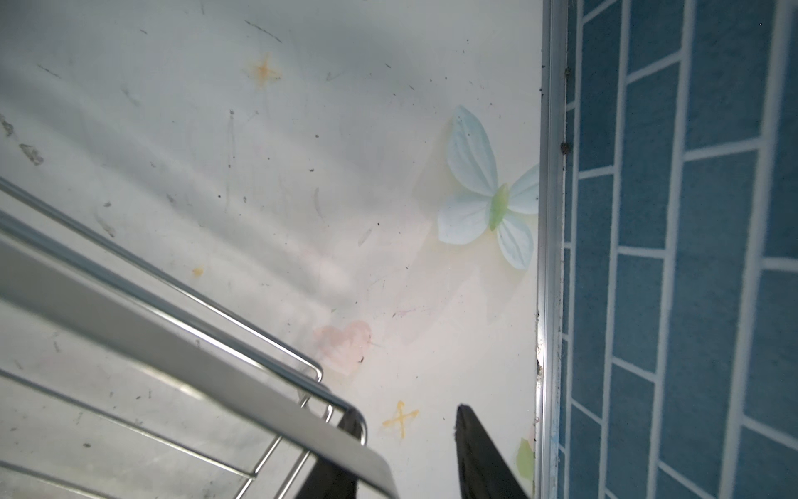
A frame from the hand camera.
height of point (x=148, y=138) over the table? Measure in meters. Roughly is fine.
0.00
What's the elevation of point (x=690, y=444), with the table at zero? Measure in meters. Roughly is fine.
0.07
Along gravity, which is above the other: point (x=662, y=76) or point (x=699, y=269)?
point (x=699, y=269)
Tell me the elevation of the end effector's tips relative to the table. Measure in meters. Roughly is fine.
0.09
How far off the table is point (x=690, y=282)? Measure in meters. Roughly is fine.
0.06
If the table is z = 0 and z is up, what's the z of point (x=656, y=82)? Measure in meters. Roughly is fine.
0.03
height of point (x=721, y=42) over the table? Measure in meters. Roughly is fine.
0.06
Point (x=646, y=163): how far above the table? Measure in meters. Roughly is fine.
0.03
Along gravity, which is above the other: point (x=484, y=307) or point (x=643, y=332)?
point (x=643, y=332)
